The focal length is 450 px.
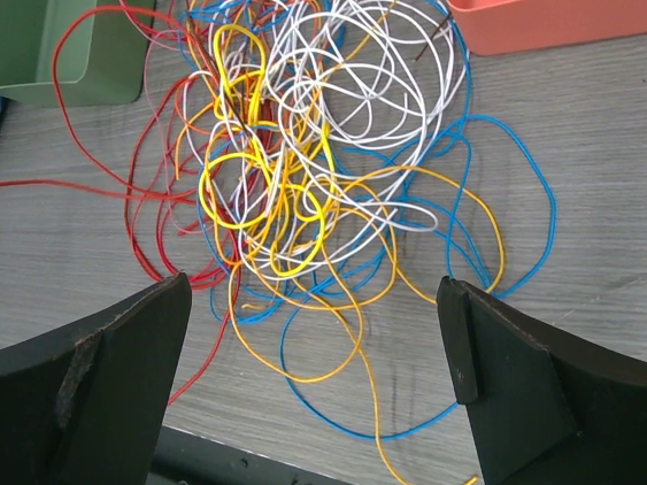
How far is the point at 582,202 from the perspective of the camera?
25.2cm

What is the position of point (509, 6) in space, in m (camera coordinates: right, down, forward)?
(0.094, -0.119, 0.222)

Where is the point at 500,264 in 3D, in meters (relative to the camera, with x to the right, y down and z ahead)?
(0.105, 0.013, 0.265)

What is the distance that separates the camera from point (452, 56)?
0.932 feet

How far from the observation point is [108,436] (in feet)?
0.31

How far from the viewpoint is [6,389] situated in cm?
6.5

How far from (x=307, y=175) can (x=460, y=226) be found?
115 mm

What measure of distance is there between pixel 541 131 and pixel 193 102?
283mm

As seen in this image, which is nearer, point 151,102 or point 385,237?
point 385,237

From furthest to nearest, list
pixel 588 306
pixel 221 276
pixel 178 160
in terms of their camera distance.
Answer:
pixel 178 160 → pixel 221 276 → pixel 588 306

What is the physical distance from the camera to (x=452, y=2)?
0.24 m

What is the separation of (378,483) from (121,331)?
0.830 feet

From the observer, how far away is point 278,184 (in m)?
0.33

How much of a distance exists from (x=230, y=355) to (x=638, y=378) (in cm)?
32.3

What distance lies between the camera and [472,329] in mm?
123

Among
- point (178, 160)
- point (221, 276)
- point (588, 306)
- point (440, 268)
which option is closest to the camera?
point (588, 306)

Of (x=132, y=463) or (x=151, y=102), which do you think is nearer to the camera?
(x=132, y=463)

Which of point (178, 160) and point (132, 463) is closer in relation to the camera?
point (132, 463)

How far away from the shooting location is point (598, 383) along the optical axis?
6.7cm

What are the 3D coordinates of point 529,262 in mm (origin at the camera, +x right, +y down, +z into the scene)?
(120, 12, 263)

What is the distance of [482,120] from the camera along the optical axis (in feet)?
0.92

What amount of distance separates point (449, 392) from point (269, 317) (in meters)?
0.14

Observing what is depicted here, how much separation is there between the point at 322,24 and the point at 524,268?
0.23 metres
